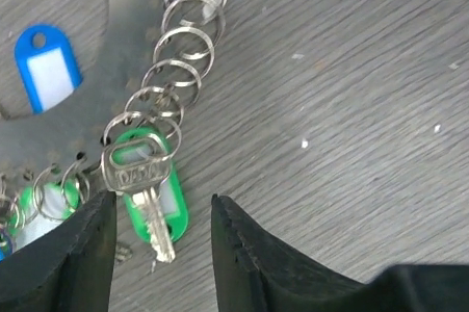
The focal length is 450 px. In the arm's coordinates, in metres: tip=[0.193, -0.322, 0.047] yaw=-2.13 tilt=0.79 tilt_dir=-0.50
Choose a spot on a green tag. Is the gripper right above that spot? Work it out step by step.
Green tag: pixel (171, 198)
Where the gripper would land: (166, 189)
Offset right in the picture ≈ 0.001 m
Offset up in the picture ≈ -0.004 m
Picture right, in the arm's axes = (cos(yaw), sin(yaw)) = (cos(-2.13), sin(-2.13)) = (-0.531, -0.848)
Picture up, in the arm's axes = (-sin(yaw), cos(yaw)) = (0.848, -0.531)
Move = offset right · picture right + offset up · picture up = 0.001 · (-0.531, -0.848) + (-0.004) · (0.848, -0.531) = (-0.004, 0.001) m
Target = tip + move = (0.193, -0.322) + (-0.004, 0.001) = (0.189, -0.321) m
Length of the move = √((-0.004)² + 0.001²) = 0.004 m
Lined up (within 0.02 m)? 0.004 < 0.02, so yes
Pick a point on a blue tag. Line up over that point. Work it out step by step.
Blue tag: pixel (42, 52)
Where the gripper would land: (166, 189)
Offset right in the picture ≈ -0.047 m
Offset up in the picture ≈ 0.053 m
Picture right, in the arm's axes = (cos(yaw), sin(yaw)) = (cos(-2.13), sin(-2.13)) = (-0.531, -0.848)
Picture up, in the arm's axes = (-sin(yaw), cos(yaw)) = (0.848, -0.531)
Move = offset right · picture right + offset up · picture up = -0.047 · (-0.531, -0.848) + 0.053 · (0.848, -0.531) = (0.070, 0.012) m
Target = tip + move = (0.193, -0.322) + (0.070, 0.012) = (0.263, -0.310) m
Length of the move = √(0.070² + 0.012²) = 0.071 m
Lined up to begin with (within 0.02 m)? 0.071 ≥ 0.02, so no
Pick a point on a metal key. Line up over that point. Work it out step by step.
Metal key: pixel (134, 178)
Where the gripper would land: (166, 189)
Offset right in the picture ≈ -0.013 m
Offset up in the picture ≈ 0.004 m
Picture right, in the arm's axes = (cos(yaw), sin(yaw)) = (cos(-2.13), sin(-2.13)) = (-0.531, -0.848)
Picture up, in the arm's axes = (-sin(yaw), cos(yaw)) = (0.848, -0.531)
Move = offset right · picture right + offset up · picture up = -0.013 · (-0.531, -0.848) + 0.004 · (0.848, -0.531) = (0.010, 0.009) m
Target = tip + move = (0.193, -0.322) + (0.010, 0.009) = (0.203, -0.313) m
Length of the move = √(0.010² + 0.009²) = 0.013 m
Lined up to begin with (within 0.02 m)? 0.013 < 0.02, so yes
